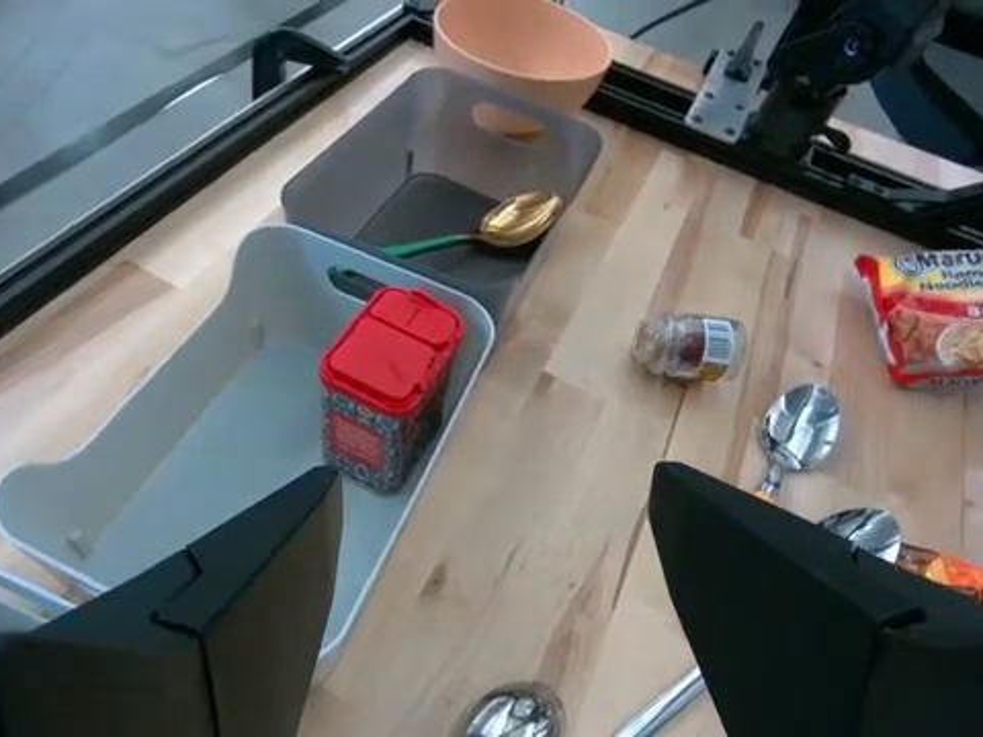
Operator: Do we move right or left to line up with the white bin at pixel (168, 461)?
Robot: From what I can see, left.
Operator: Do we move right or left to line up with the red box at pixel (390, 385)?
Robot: From what I can see, left.
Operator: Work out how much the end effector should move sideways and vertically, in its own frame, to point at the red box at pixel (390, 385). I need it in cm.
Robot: Move 3.2cm left and 4.6cm down.
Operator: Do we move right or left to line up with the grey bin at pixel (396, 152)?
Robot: From what I can see, left.
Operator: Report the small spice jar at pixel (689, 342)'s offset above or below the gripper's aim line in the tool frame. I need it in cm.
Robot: Shift 6.5cm down.
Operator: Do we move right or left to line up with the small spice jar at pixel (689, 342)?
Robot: From what I can see, right.
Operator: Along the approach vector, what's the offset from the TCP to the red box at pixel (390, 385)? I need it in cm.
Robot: Looks like 17.0cm.
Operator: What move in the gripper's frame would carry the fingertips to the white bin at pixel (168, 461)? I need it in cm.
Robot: Go 15.0cm left, 10.2cm down and 20.6cm forward.
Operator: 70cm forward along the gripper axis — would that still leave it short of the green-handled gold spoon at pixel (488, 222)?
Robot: No.
